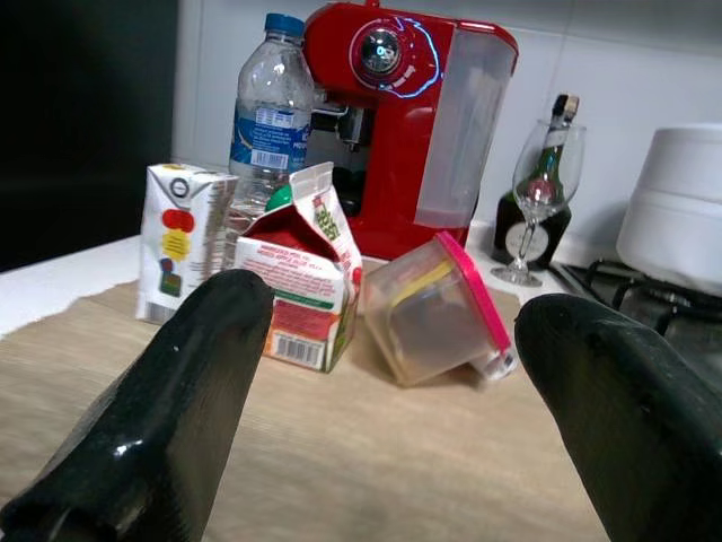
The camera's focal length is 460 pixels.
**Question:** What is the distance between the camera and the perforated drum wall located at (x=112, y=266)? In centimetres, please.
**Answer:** not visible

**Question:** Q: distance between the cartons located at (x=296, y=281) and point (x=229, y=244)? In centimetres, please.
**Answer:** 6.2

